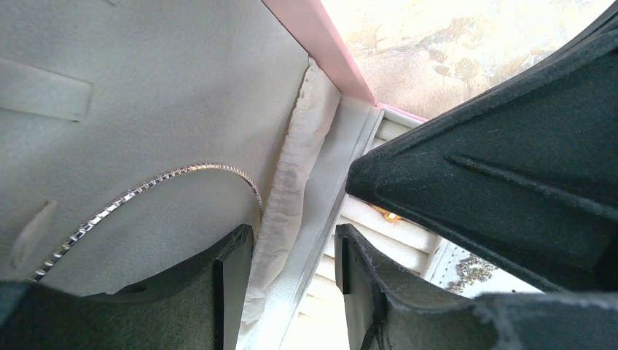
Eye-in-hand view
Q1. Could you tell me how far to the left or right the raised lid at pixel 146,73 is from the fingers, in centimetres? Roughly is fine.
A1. left: 3 centimetres

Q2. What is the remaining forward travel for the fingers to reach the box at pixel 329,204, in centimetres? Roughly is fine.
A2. approx. 3 centimetres

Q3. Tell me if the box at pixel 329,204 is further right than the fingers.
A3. yes

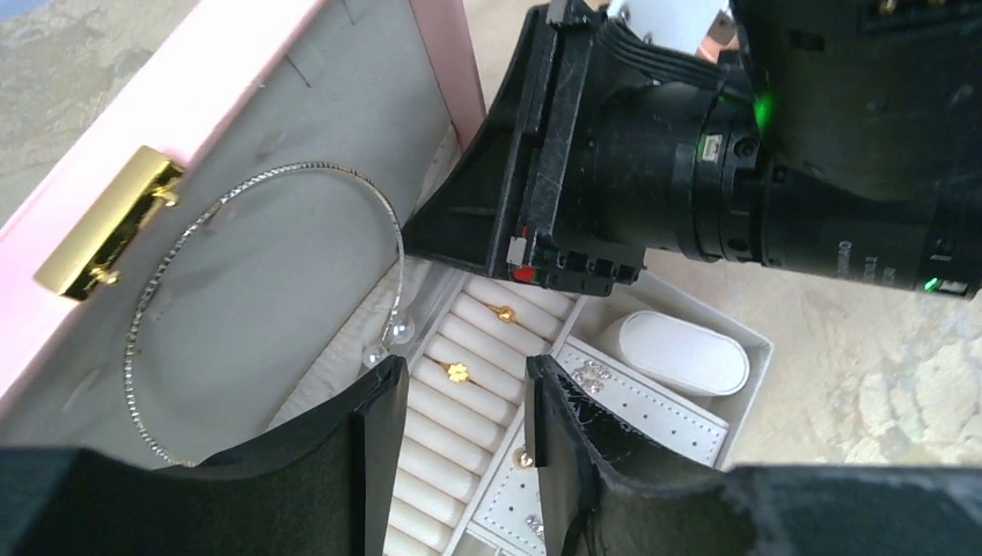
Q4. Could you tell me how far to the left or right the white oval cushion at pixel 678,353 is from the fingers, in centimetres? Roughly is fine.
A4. right: 10 centimetres

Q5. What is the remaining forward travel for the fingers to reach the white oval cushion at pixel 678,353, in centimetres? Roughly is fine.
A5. approx. 7 centimetres

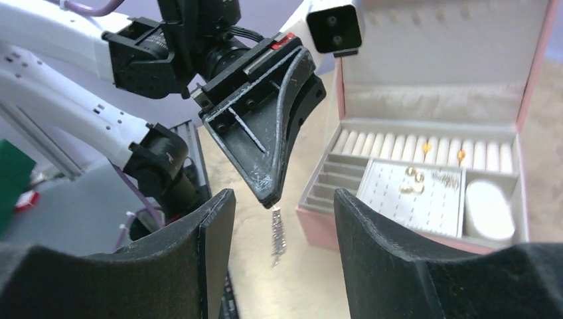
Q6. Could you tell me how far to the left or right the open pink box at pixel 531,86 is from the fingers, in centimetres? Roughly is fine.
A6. right: 28 centimetres

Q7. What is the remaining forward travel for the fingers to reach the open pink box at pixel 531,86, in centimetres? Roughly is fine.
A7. approx. 19 centimetres

